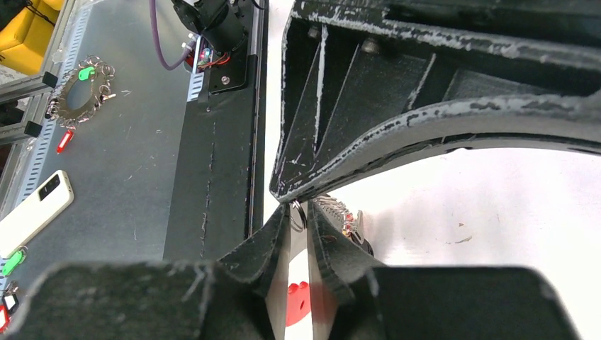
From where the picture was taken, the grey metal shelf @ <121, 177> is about 0.514 m away.
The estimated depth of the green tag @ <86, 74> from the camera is 0.640 m.
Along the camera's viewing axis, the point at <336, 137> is 0.112 m out.
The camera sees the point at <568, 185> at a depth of 0.305 m.
